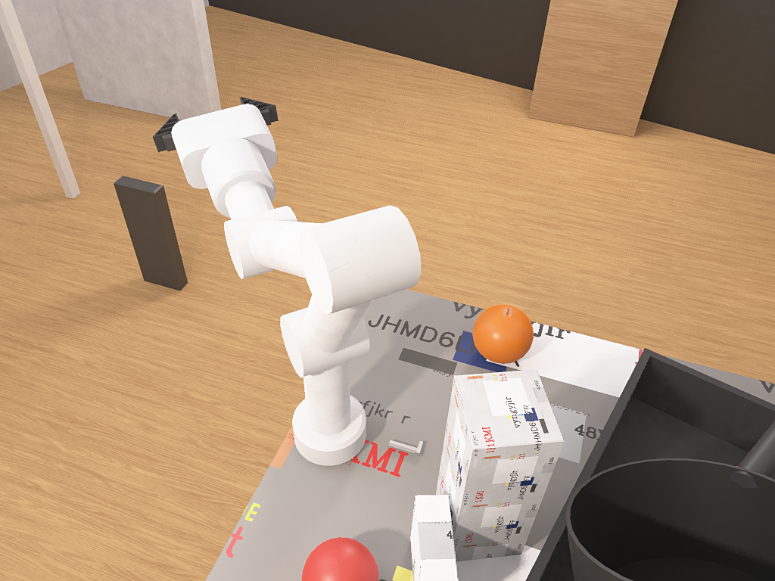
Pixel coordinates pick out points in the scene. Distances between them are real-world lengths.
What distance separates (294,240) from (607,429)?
1.184ft

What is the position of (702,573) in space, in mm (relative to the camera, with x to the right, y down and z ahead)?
(259, 233, 519)

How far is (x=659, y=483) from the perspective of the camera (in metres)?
0.530

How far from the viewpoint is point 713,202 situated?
2354 millimetres

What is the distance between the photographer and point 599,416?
723 mm

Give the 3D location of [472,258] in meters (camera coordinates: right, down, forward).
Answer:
(0.280, -0.106, 2.074)

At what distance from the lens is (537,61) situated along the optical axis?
291.2 cm

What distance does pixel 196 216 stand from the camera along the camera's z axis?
2199 millimetres

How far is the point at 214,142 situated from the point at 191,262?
1403 mm

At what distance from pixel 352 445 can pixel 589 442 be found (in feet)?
0.864

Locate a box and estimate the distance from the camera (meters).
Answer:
(496,461), 0.480 meters

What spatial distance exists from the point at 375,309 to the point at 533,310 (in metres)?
1.154

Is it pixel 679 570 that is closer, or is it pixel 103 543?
pixel 679 570

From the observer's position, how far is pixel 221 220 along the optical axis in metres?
2.187

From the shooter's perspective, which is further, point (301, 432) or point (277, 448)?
point (277, 448)

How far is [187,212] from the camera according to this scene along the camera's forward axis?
221.4 cm

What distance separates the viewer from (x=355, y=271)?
1.315ft

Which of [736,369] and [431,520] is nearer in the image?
[431,520]
